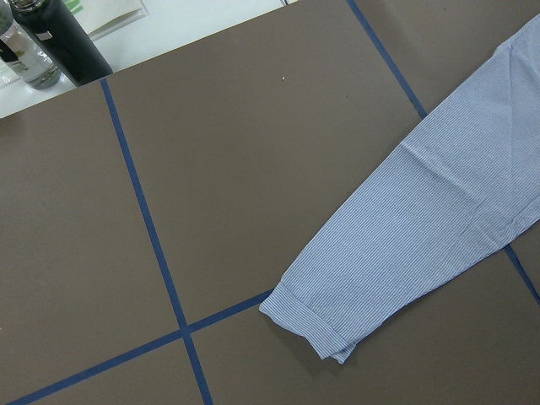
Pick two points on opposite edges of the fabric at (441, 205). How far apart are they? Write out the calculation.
Physical size ≈ 17.2 cm
Opposite edges: (391, 153), (488, 254)
Size in the image = sqrt((488 - 391)^2 + (254 - 153)^2) = 140 px
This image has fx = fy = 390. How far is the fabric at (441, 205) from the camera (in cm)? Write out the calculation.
Depth = focal length * physical size / size in the image = 390 * 17.2 / 140 = 47.9 cm
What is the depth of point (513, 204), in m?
0.494
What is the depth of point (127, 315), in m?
0.489
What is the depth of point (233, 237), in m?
0.510
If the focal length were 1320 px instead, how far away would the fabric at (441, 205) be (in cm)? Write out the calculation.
Depth = focal length * physical size / size in the image = 1320 * 17.2 / 140 = 162.2 cm
